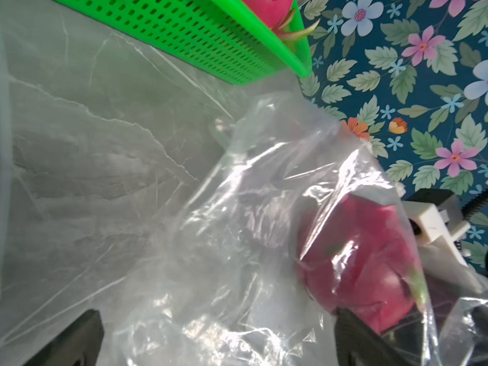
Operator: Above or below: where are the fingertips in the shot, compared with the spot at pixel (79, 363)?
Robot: above
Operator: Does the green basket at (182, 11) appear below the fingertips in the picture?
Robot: no
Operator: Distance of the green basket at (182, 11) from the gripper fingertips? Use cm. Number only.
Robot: 20.3
